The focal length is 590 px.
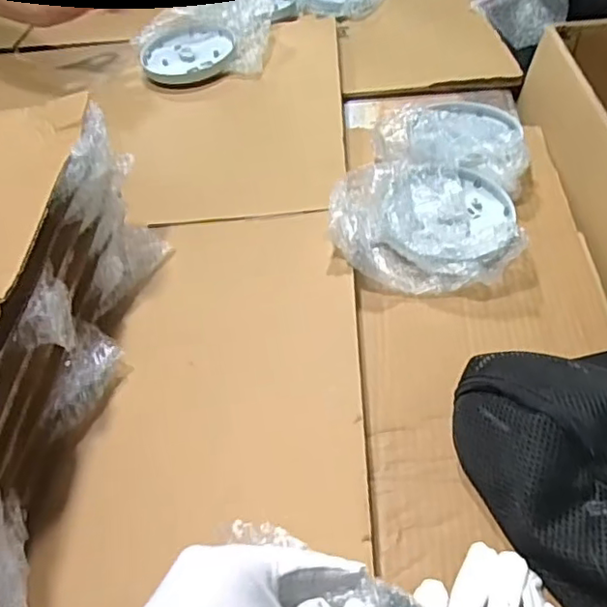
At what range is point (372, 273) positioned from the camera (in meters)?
0.545

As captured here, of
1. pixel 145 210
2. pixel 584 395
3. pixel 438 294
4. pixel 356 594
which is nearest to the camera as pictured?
pixel 356 594

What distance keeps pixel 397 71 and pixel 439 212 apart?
32.9 centimetres

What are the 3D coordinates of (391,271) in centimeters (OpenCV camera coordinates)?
(8.5, -3.1, 56.8)

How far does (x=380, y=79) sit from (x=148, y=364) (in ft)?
1.732

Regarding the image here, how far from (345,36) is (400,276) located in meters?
0.516

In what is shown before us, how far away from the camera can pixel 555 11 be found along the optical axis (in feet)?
2.906

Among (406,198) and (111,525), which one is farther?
(406,198)

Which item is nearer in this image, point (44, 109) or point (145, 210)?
point (44, 109)

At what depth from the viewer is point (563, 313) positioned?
0.530 meters

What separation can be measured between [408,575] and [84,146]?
39.3 centimetres

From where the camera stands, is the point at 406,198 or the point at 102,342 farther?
the point at 406,198

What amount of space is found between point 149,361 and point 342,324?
0.554 feet

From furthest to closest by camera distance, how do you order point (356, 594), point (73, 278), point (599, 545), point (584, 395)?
1. point (73, 278)
2. point (584, 395)
3. point (599, 545)
4. point (356, 594)

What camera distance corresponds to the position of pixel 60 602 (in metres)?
0.378

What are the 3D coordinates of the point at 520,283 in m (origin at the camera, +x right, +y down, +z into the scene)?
(0.206, -0.019, 0.558)

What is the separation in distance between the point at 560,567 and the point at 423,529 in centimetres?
8.9

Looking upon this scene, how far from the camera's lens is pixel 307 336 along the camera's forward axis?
1.668 feet

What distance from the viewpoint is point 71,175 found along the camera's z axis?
0.457 metres

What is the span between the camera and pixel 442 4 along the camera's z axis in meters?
0.951

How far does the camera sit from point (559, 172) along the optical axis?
0.660m

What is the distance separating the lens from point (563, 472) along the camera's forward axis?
0.381m

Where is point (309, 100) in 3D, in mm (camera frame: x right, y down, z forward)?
(8, -253, 731)
